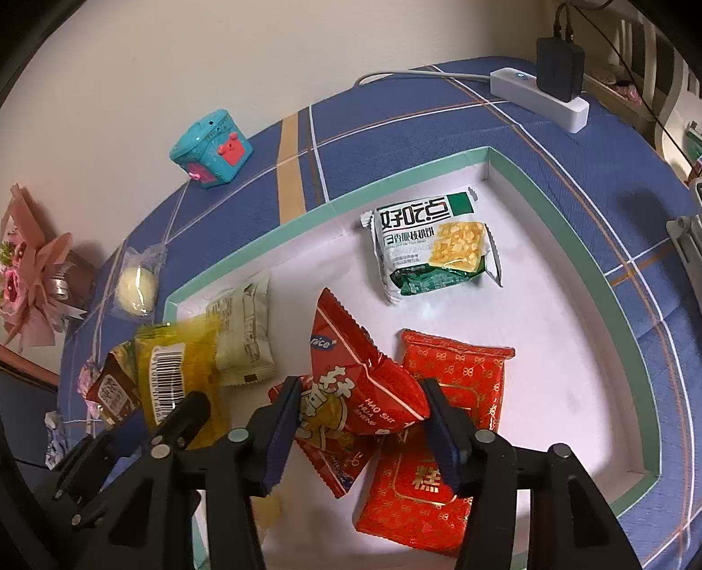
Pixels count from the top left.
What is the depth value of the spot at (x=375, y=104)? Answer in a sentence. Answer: In camera coordinates, the spot at (x=375, y=104) has a depth of 284 mm.
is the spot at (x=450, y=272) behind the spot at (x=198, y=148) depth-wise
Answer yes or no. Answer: No.
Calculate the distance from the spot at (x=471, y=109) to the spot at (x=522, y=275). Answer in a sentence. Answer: Measured point to point, the spot at (x=471, y=109) and the spot at (x=522, y=275) are 206 mm apart.
